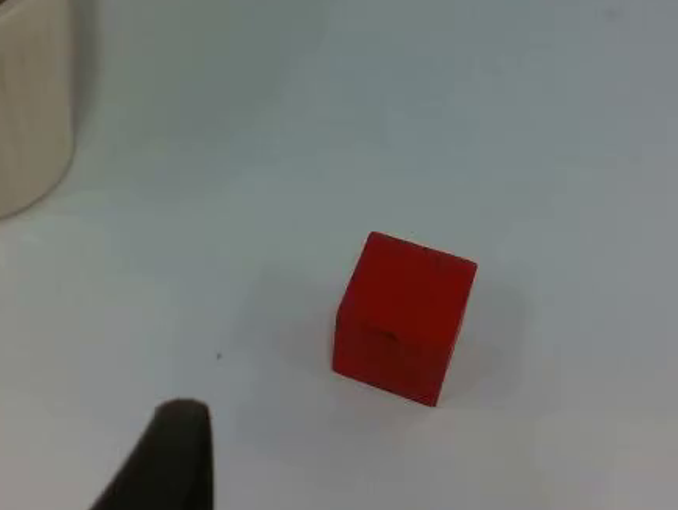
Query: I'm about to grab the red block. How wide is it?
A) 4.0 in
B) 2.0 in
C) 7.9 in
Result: B
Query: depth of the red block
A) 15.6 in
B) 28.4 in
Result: A
